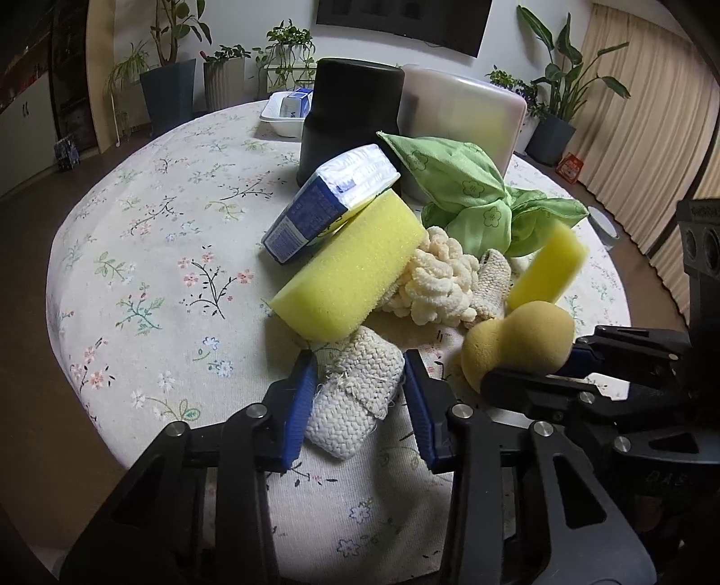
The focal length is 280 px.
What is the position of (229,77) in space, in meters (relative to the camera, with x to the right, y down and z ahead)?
(-0.807, -1.322, 1.238)

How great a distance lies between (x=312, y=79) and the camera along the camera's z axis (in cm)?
141.3

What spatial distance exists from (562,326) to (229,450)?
0.129 m

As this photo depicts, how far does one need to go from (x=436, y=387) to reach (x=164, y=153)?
37.6 cm

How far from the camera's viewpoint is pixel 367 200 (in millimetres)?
118

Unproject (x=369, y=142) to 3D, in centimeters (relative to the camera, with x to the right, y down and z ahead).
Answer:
(0.9, -10.5, 18.4)

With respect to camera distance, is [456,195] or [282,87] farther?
[282,87]

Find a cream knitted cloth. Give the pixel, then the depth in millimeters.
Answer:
[356,396], 99 millimeters

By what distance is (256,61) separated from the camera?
4.265 feet

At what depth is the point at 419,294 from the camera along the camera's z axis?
115 mm

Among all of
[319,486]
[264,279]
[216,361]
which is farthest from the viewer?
[264,279]

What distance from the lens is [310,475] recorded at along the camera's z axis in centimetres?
9.3

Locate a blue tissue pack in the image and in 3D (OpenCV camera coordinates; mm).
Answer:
[329,203], at (-12, -35, 113)

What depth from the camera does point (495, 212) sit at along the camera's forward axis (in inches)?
6.23

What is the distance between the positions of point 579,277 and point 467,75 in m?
2.502

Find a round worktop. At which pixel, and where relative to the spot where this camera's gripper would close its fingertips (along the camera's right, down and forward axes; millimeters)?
(149, 252), offset (-147, -59, 24)

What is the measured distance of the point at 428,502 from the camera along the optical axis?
0.087 meters

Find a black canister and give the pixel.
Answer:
[351,117]

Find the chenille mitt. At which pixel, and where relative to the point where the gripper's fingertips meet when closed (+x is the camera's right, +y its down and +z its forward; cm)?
[439,288], offset (3.5, -3.4, -1.7)

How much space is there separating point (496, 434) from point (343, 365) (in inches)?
2.47

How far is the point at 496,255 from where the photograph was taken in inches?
6.31

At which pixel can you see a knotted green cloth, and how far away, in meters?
[468, 189], 0.161 meters

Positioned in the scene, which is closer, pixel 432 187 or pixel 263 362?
pixel 263 362
